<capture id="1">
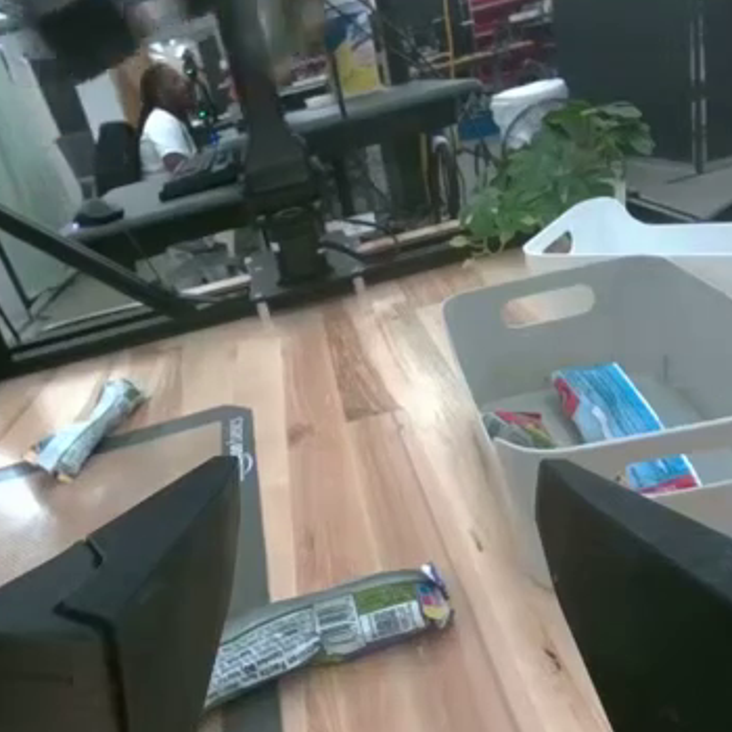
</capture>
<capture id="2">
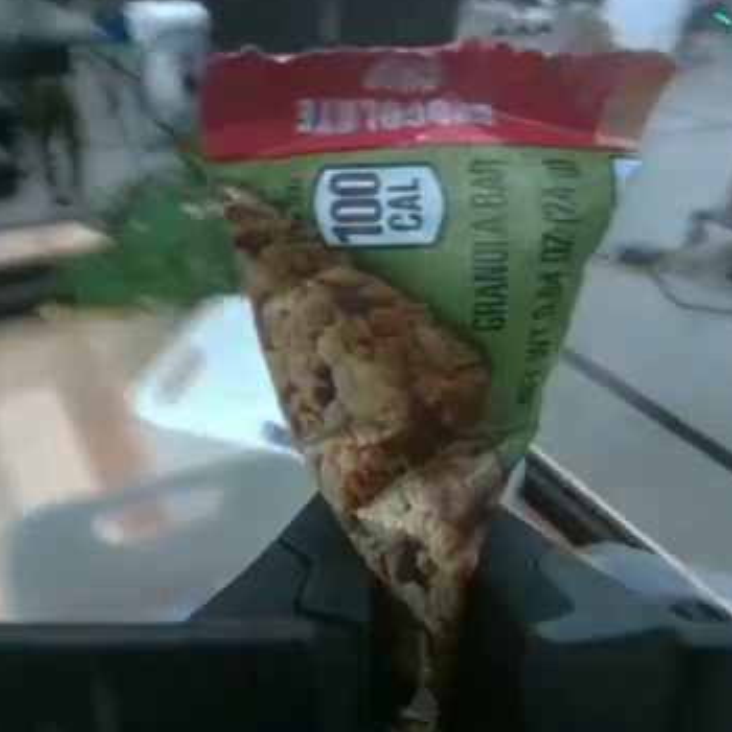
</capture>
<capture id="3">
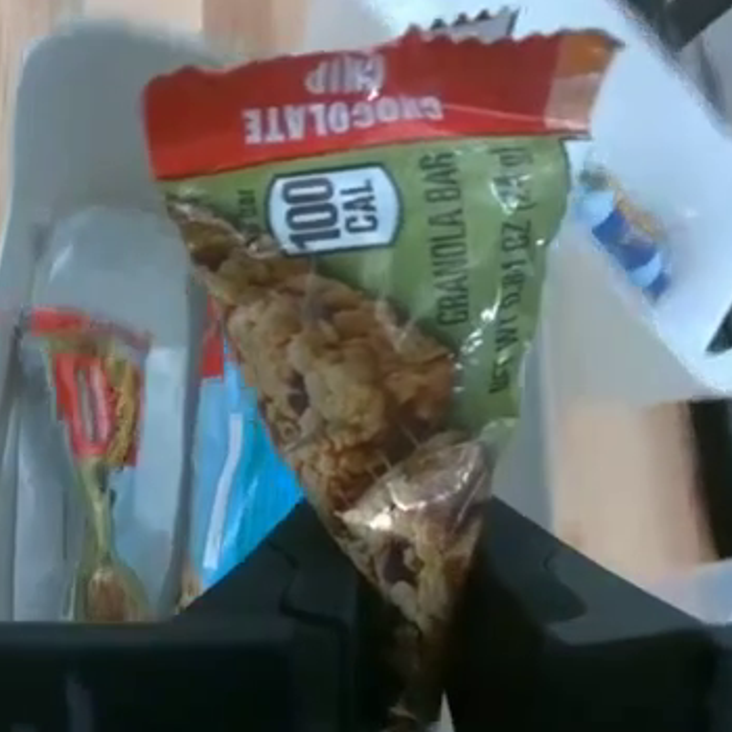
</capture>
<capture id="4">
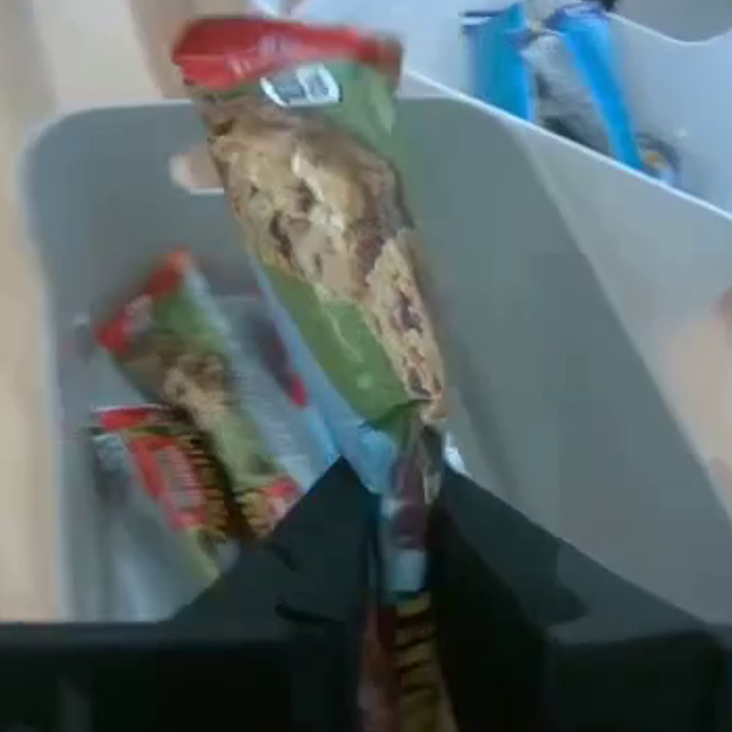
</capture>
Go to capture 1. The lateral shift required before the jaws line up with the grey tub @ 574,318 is 14.9 centimetres to the right.
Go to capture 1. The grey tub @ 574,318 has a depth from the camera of 44.1 centimetres.
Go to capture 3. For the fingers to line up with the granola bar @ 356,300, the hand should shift 0.7 centimetres to the left.
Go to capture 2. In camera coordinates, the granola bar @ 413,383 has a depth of 7.5 centimetres.
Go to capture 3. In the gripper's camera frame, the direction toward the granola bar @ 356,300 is up.
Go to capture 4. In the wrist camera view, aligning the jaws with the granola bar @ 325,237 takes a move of 1.1 centimetres to the left and 3.9 centimetres up.
